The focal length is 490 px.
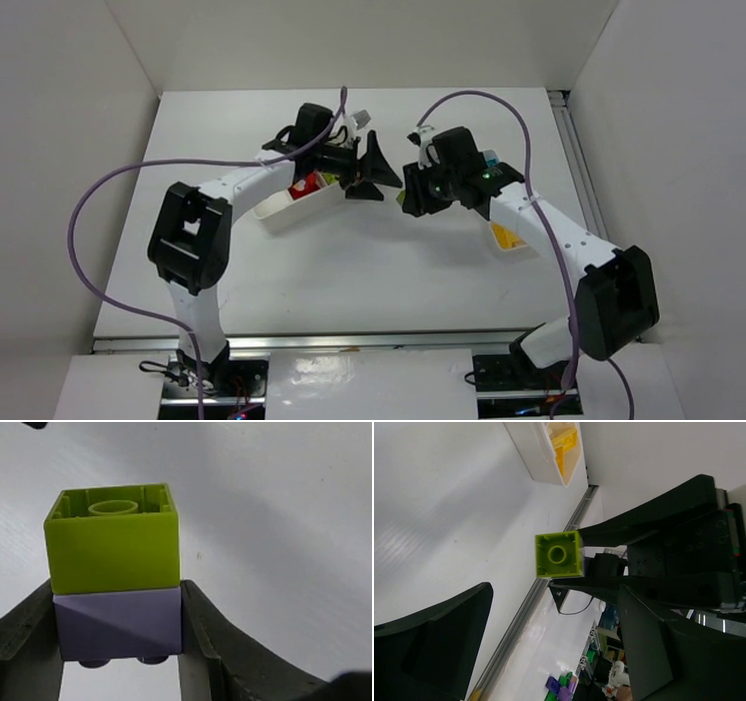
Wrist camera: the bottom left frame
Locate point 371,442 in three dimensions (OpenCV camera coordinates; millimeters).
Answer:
(96, -62, 259)

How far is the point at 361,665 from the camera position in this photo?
287mm

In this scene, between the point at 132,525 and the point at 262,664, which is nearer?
the point at 262,664

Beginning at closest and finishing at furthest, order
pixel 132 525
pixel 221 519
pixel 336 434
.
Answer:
pixel 132 525
pixel 336 434
pixel 221 519

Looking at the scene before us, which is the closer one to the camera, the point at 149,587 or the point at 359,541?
the point at 149,587

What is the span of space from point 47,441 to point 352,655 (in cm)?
21.8

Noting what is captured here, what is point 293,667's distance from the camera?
0.083 meters

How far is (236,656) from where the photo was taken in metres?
0.088

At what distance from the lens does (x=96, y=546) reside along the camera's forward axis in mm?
114

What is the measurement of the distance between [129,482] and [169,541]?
7.00 inches

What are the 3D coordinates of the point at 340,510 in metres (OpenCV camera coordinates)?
(0.083, -0.028, 0.270)

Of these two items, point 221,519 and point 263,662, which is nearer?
point 263,662

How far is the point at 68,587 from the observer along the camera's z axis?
0.386 feet

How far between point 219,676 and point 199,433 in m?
0.214

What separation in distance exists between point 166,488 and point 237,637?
0.054 meters

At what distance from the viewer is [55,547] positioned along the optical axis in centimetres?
11.3

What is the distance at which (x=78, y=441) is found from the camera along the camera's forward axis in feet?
0.936

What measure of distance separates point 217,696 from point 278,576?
0.717ft

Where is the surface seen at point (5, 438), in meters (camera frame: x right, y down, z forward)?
(-0.114, -0.077, 0.293)

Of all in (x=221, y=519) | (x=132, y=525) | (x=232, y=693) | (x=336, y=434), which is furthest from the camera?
(x=221, y=519)

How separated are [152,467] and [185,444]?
0.023m

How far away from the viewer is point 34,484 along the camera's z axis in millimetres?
296

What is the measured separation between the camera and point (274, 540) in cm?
27.9
